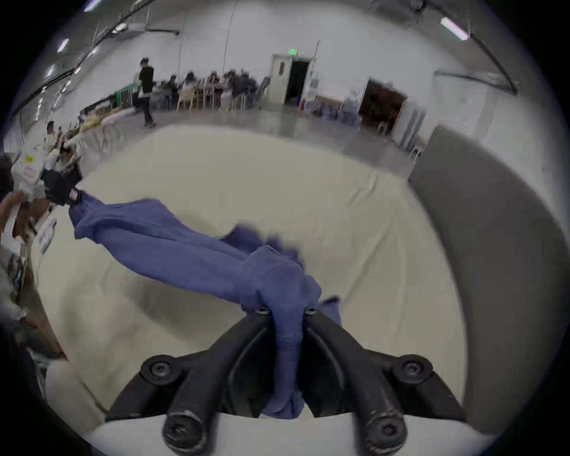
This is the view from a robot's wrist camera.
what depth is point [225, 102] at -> 3.48m
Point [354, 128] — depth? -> 4.75m
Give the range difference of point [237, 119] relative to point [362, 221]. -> 2.62m
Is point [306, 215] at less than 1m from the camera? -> yes
